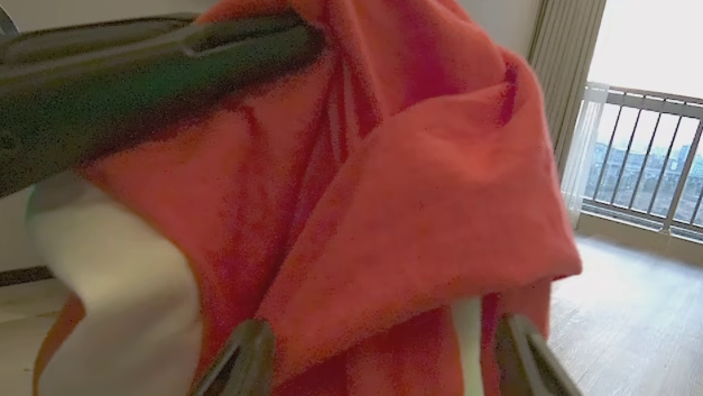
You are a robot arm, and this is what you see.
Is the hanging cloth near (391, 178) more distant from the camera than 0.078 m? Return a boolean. true
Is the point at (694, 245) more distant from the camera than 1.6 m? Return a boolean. true
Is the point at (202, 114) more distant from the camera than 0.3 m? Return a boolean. false
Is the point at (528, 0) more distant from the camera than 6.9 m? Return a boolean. false
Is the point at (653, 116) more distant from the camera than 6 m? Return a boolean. false
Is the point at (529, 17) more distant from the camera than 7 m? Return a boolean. false
